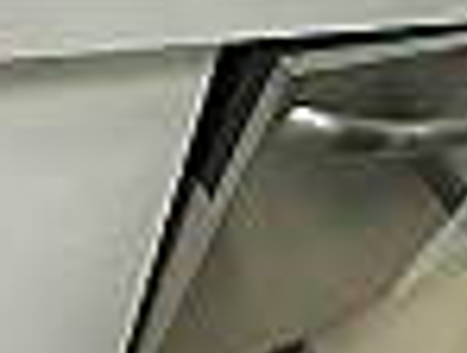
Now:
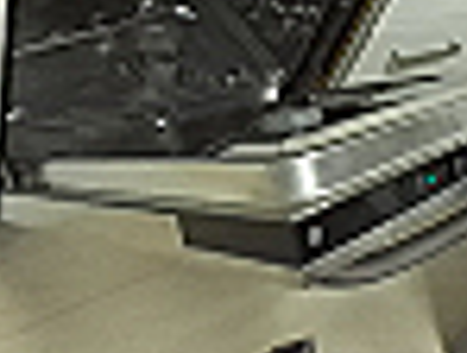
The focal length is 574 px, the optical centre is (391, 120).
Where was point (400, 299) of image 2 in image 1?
out of view
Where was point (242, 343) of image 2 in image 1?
out of view
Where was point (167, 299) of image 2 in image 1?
out of view
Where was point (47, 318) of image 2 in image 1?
out of view
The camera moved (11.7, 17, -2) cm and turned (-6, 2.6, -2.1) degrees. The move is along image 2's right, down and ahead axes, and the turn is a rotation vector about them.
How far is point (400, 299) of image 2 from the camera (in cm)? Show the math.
In image 1: out of view, so can't triangulate
Depth by eye ≈ 126.5 cm
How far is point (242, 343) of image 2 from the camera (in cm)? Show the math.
In image 1: out of view, so can't triangulate
Depth by eye ≈ 101.9 cm
